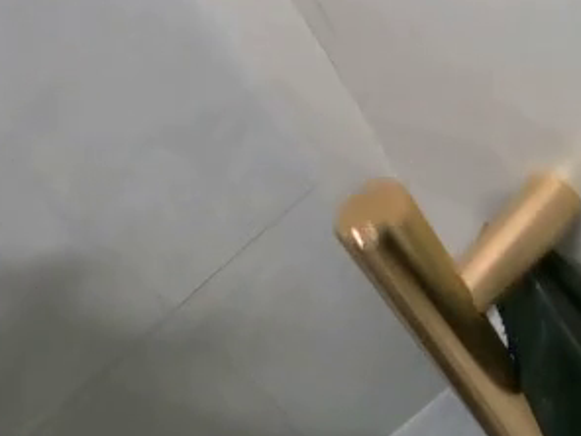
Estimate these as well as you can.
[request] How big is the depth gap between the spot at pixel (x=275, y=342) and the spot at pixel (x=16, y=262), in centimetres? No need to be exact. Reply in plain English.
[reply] 15 centimeters, approximately.
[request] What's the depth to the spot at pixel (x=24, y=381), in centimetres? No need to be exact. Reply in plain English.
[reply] It's about 62 centimeters away.
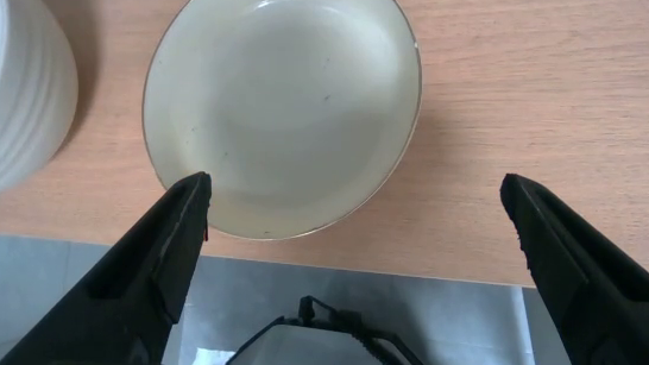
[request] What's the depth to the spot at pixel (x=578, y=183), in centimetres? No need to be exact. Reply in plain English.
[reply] It's about 17 centimeters away.
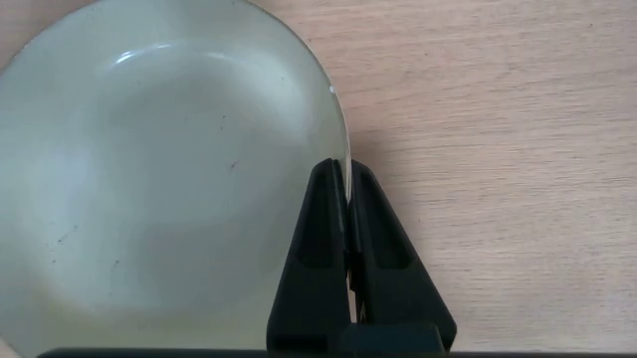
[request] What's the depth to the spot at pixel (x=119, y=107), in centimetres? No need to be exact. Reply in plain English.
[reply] It's about 15 centimeters away.
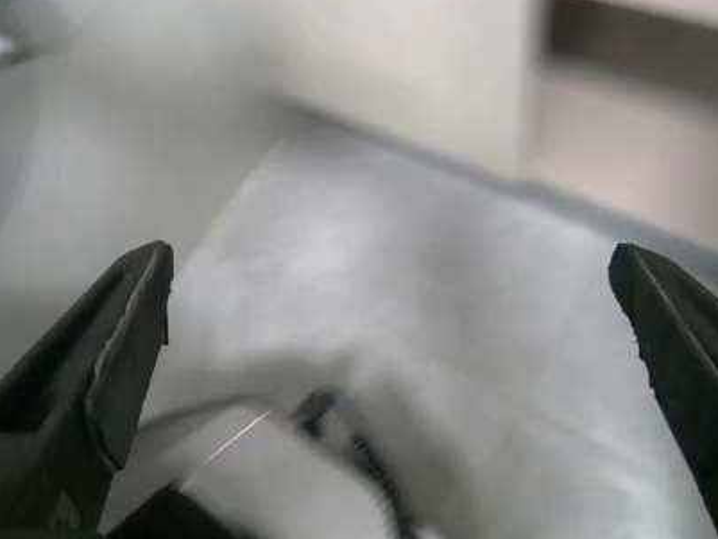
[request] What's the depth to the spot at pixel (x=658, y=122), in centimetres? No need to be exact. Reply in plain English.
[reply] It's about 71 centimeters away.
